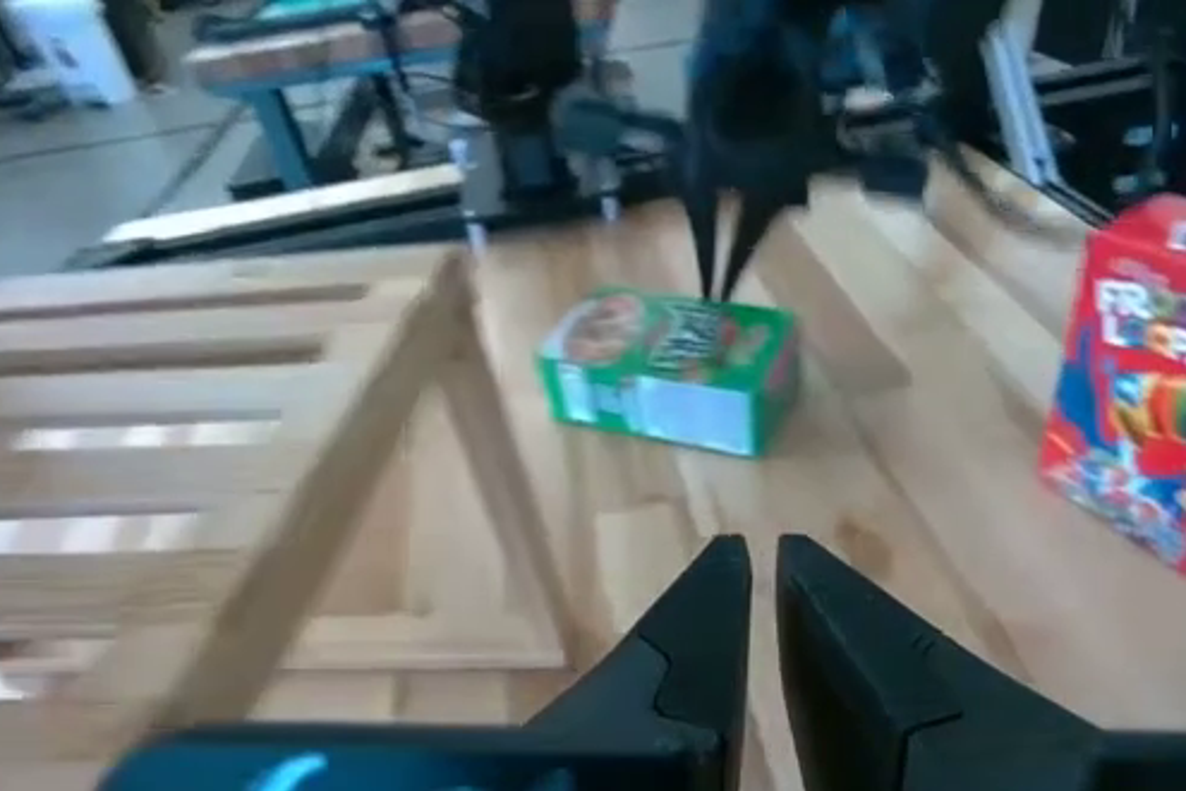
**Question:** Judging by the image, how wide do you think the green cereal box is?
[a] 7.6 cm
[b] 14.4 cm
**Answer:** a

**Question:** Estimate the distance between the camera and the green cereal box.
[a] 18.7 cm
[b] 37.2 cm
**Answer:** b

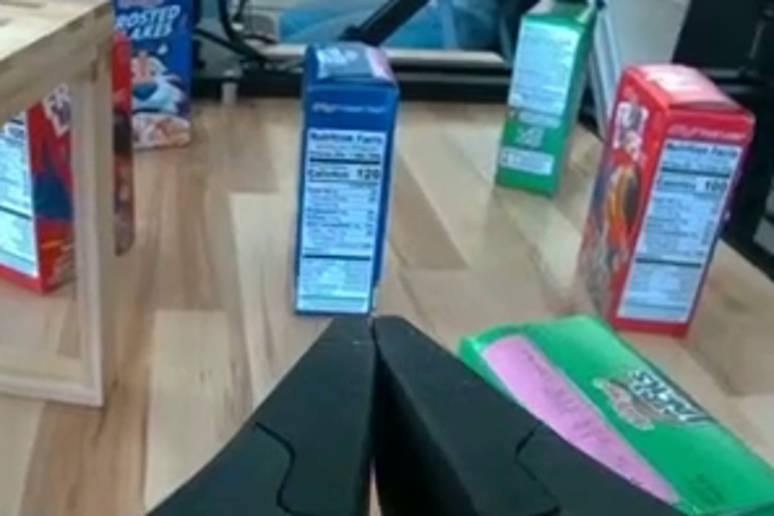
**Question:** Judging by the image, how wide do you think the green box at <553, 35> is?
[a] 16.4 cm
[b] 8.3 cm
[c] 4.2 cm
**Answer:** c

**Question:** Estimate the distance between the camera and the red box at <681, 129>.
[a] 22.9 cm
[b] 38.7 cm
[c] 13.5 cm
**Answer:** b

